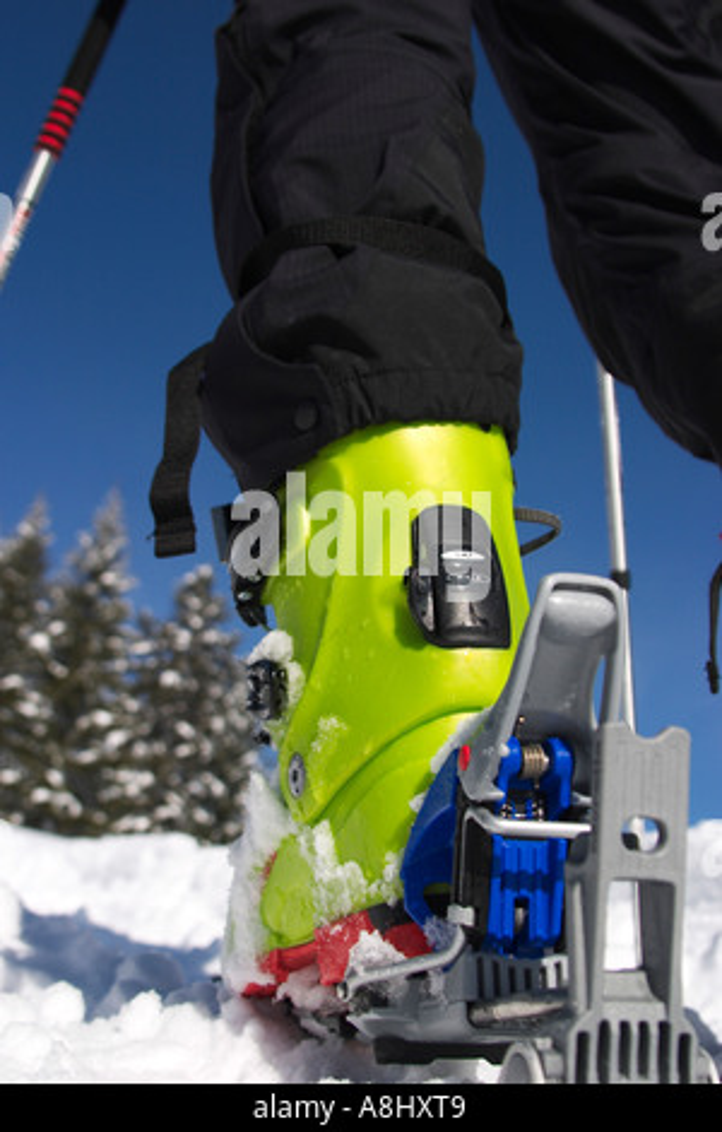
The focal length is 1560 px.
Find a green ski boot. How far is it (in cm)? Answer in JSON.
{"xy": [369, 685], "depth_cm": 70.6}
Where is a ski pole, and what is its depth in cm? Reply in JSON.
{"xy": [617, 519], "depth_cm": 115.9}
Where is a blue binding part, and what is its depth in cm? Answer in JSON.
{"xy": [509, 856], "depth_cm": 62.2}
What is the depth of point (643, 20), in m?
0.755
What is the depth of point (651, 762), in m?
0.570
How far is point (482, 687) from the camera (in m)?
0.691
